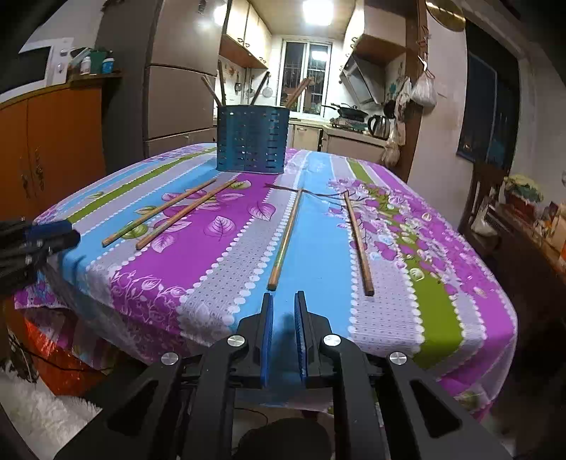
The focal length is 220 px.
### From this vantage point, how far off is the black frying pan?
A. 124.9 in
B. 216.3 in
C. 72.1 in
C

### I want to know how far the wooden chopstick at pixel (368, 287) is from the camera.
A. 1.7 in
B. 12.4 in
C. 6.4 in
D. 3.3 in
C

